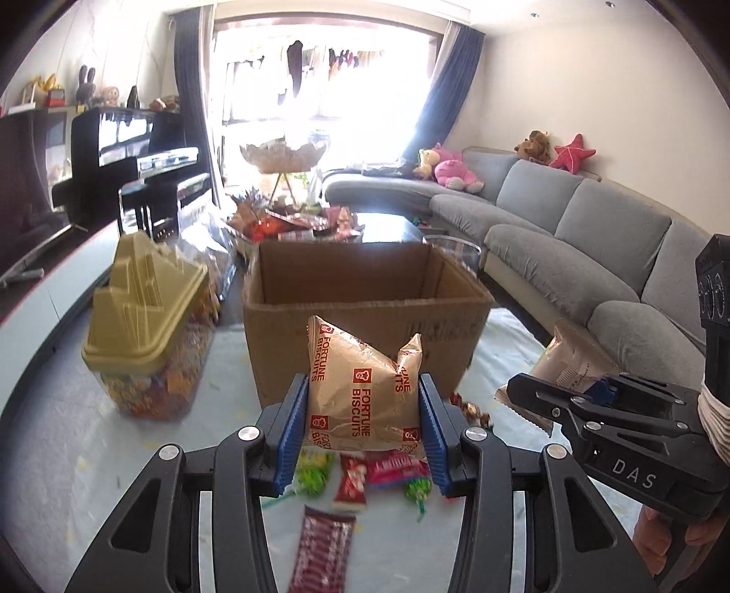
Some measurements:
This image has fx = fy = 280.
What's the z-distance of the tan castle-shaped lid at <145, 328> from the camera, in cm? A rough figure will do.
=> 21 cm
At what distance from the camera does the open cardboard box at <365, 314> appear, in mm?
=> 224 mm
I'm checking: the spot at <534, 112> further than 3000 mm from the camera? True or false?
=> false
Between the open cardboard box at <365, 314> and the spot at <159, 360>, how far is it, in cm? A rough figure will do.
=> 20 cm
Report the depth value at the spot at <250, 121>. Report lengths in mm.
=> 3108 mm
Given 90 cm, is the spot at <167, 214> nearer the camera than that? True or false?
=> false
